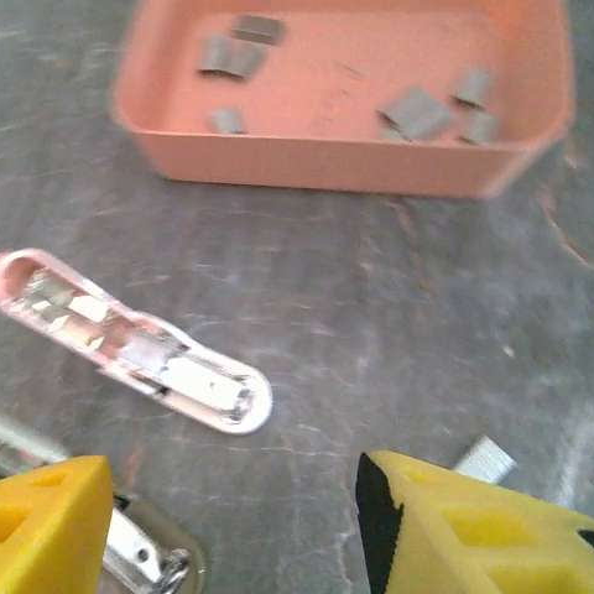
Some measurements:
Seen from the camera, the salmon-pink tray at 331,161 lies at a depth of 0.199 metres.
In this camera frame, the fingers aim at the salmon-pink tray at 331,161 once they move up.
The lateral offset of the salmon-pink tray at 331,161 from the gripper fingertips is 0.040 metres right.
